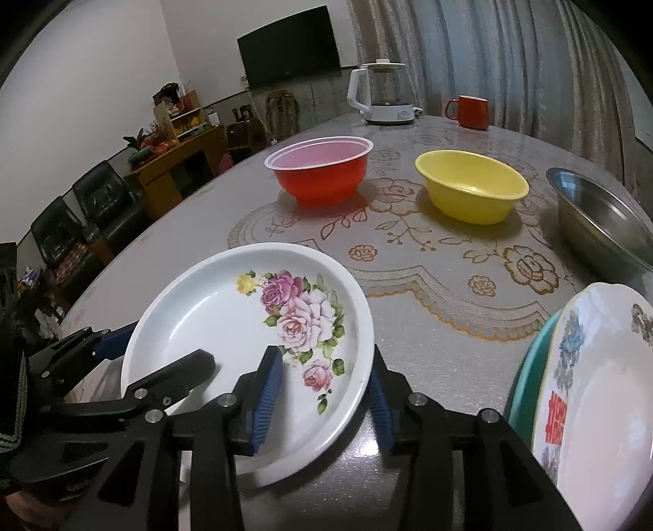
Which one is less deep in the scene, point x=494, y=257 or point x=509, y=379? Tell me briefly.
Comparing how far point x=494, y=257 and point x=509, y=379 are from the camera, the nearer is point x=509, y=379.
How far away does point x=520, y=262 sit from the point where this was shot? Tell me briefly.
Relative to the camera, point x=520, y=262 sits at a depth of 15.5 cm.
How far off is point x=518, y=388 from whoever took this picture? Tell me briefly.
The depth of point x=518, y=388 is 8.7 cm.
What depth does the camera see point x=452, y=398 at? Tell me briefly.
The z-distance from the camera to point x=452, y=398 is 10.4 cm.
Point x=452, y=398 from point x=494, y=257, distance? Tell me briefly.
Straight-line distance, point x=452, y=398 to point x=494, y=257: 12.1 cm.
